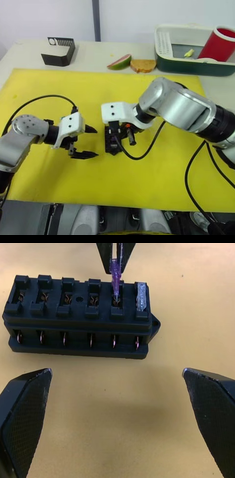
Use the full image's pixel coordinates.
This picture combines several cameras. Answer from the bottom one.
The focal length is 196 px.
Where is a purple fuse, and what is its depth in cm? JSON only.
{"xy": [115, 278], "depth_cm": 10.9}
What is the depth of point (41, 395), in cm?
8.7
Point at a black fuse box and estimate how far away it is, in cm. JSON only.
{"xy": [79, 320], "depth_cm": 11.3}
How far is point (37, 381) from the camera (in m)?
0.082
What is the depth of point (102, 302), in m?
0.120
